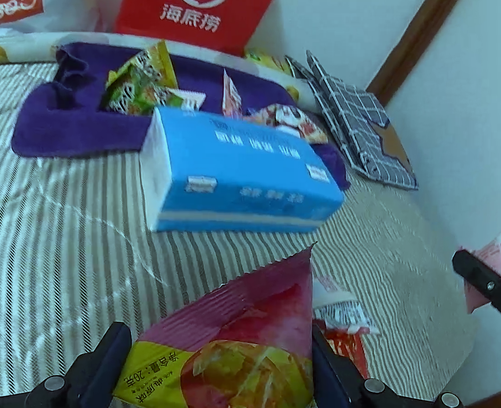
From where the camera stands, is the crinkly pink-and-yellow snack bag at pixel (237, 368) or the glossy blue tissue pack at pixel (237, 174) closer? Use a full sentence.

Looking at the crinkly pink-and-yellow snack bag at pixel (237, 368) and the glossy blue tissue pack at pixel (237, 174), the camera sits closer to the crinkly pink-and-yellow snack bag.

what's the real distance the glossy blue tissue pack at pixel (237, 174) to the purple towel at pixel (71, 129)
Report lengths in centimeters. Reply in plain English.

Straight-line distance, the glossy blue tissue pack at pixel (237, 174) to the purple towel at pixel (71, 129): 13.7 centimeters.

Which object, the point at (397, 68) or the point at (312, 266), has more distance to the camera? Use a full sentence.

Depth comparison of the point at (397, 68) and the point at (312, 266): the farther is the point at (397, 68).

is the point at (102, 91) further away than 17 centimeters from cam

Yes

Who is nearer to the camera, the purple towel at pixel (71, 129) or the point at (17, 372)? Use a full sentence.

In the comparison between the purple towel at pixel (71, 129) and the point at (17, 372), the closer to the camera is the point at (17, 372).

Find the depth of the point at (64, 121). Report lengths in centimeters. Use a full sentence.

The distance between the lens and the point at (64, 121) is 18.2 centimeters.

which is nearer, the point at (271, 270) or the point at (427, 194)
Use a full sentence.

Between the point at (427, 194) and the point at (271, 270), the nearer to the camera turns out to be the point at (271, 270).

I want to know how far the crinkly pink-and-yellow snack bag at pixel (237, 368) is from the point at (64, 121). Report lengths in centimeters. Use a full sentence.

The 3D distance between the crinkly pink-and-yellow snack bag at pixel (237, 368) and the point at (64, 121) comes to 21.2 centimeters.

